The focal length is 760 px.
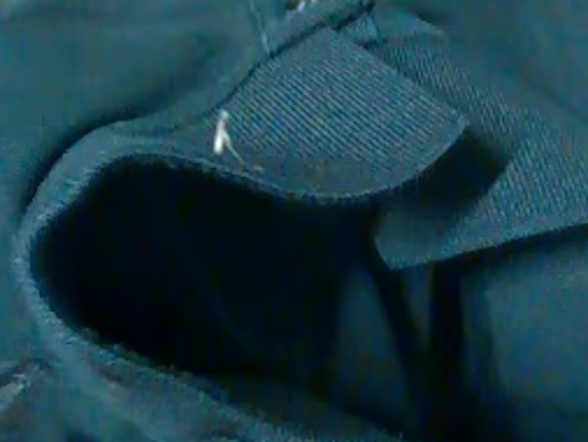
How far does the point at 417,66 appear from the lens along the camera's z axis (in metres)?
0.16

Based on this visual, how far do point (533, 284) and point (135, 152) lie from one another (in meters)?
0.09

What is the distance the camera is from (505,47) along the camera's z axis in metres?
0.19

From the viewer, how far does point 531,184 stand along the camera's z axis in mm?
146

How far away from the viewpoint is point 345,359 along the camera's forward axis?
18.3 cm

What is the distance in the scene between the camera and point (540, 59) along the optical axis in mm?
186

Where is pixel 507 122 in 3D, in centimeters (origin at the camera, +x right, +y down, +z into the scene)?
(4.4, -2.0, 15.0)

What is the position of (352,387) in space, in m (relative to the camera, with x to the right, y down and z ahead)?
(0.014, 0.039, 0.183)

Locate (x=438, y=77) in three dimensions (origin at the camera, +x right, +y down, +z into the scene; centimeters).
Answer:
(3.1, -3.0, 15.7)

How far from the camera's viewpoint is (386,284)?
18.3cm

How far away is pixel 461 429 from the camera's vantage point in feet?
0.61

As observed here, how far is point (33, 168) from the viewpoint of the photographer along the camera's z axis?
6.29 inches

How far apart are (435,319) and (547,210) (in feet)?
0.16

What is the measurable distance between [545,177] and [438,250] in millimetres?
26

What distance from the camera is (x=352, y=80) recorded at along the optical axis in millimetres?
148
